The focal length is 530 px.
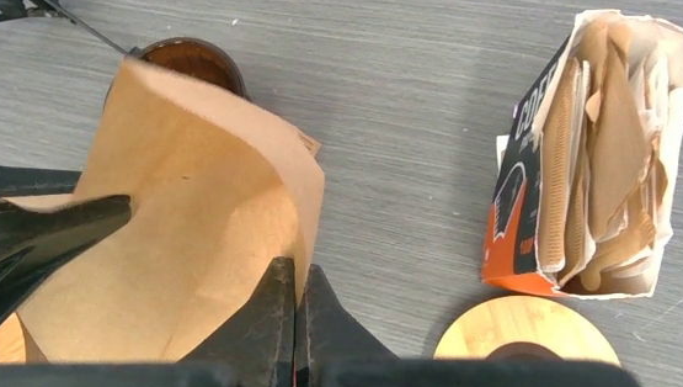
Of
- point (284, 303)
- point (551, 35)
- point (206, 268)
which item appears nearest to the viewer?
point (284, 303)

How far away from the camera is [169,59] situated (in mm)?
380

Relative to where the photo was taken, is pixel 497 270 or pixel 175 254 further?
pixel 497 270

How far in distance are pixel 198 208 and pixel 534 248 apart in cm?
16.6

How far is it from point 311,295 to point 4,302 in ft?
0.311

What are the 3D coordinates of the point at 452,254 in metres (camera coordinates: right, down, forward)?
(0.080, 0.045, 0.391)

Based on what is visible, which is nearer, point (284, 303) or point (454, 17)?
point (284, 303)

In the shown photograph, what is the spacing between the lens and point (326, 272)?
0.401m

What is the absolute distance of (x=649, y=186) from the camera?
237 mm

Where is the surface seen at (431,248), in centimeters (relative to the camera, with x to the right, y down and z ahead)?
(6.5, 4.0, 39.4)

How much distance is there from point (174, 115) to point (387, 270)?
0.265 m

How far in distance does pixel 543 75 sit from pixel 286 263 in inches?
10.26

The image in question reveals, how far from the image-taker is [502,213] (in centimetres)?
34.7

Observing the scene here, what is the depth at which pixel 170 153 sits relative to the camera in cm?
16.1

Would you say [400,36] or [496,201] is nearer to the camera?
[496,201]

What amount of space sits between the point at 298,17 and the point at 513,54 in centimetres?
17.6

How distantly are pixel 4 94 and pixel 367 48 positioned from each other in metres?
0.342

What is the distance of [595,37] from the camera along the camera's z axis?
0.897 feet

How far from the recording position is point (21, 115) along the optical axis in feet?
1.557

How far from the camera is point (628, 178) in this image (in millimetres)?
225

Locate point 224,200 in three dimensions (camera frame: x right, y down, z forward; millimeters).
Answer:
(-37, 2, 164)

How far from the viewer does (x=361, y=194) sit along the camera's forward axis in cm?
41.1

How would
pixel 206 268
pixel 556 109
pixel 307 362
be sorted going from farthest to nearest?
1. pixel 556 109
2. pixel 206 268
3. pixel 307 362
